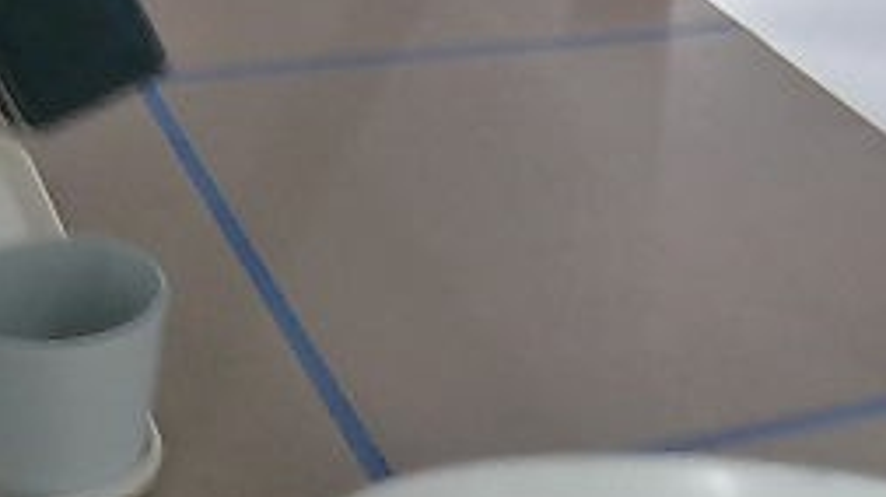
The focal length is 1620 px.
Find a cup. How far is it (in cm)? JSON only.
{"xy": [57, 316], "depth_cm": 61.4}
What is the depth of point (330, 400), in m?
0.68
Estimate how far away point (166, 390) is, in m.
0.68
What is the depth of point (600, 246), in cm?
80.9
